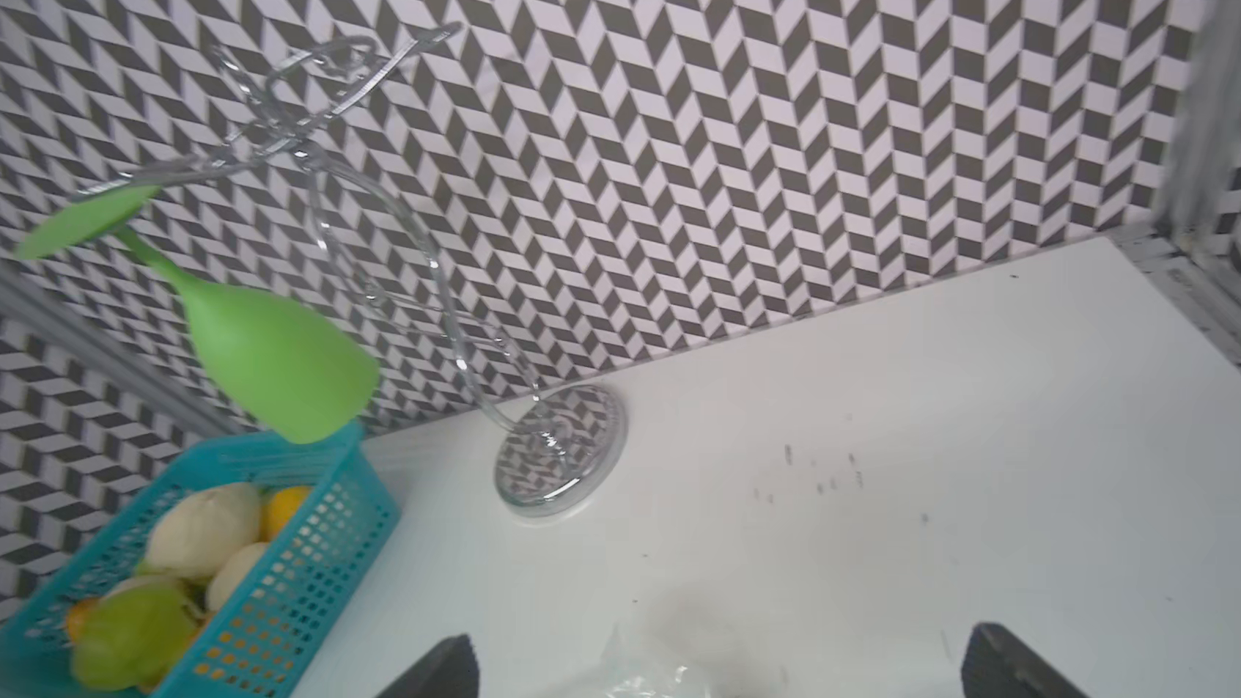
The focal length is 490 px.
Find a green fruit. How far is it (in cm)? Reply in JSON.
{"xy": [136, 633], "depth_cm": 41.3}
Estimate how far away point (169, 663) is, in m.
0.418
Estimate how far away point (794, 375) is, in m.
0.464
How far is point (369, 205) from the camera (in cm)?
48.9
